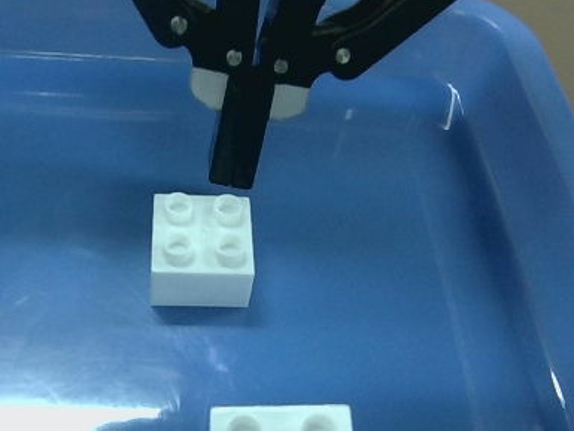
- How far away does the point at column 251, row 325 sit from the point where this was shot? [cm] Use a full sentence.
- In camera coordinates, the point at column 251, row 325 has a depth of 22.3 cm.
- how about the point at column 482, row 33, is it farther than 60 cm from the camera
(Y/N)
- N
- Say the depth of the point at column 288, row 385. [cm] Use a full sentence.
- Looking through the camera, the point at column 288, row 385 is about 21.2 cm away.
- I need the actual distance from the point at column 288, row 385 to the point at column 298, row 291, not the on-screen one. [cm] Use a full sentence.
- Between the point at column 288, row 385 and the point at column 298, row 291, the distance is 3.6 cm.
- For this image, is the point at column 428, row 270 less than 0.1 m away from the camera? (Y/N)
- N
